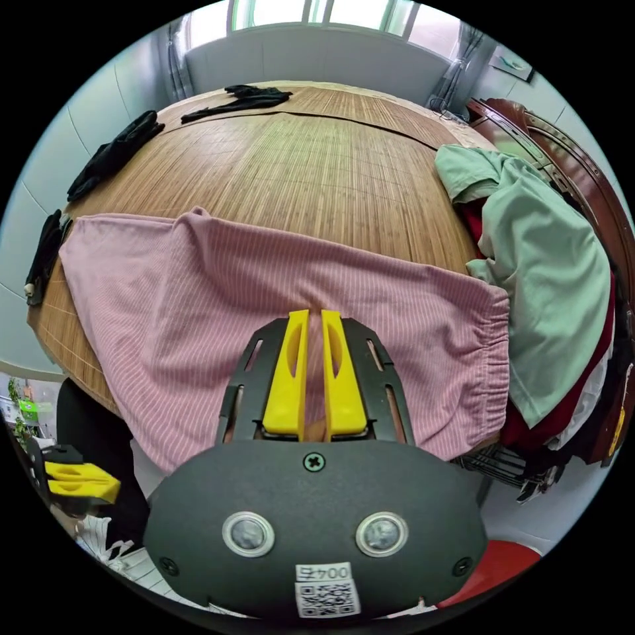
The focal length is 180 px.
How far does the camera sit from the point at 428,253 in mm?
229

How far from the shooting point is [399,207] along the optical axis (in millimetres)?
247

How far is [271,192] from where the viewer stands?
23.2 centimetres

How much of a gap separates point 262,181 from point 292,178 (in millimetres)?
47

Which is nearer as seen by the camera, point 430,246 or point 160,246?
point 160,246

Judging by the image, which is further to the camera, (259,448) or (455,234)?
(455,234)

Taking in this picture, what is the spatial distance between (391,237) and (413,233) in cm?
4.3

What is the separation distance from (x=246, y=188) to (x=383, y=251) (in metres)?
0.227

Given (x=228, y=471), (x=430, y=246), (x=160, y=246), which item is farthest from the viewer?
(x=430, y=246)

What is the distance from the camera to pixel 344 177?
251 mm

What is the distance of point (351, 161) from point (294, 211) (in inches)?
7.24

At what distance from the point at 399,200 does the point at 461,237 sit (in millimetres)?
129

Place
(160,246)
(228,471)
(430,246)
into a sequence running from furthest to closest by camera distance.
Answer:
(430,246)
(160,246)
(228,471)

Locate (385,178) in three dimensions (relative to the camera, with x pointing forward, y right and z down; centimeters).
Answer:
(26.5, 12.6, -25.8)

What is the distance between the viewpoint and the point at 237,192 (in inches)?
8.95

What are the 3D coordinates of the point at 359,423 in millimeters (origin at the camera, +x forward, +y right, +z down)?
(61, 16, 38)

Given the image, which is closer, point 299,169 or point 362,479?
point 362,479

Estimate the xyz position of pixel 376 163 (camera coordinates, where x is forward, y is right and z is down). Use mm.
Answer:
(276, 118, -310)

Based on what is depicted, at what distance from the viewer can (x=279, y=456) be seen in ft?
0.151

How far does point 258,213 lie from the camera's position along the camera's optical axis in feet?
0.720

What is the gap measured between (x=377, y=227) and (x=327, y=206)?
7.6 cm

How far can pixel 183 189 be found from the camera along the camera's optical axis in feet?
0.745

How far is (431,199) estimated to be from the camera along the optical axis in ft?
0.866
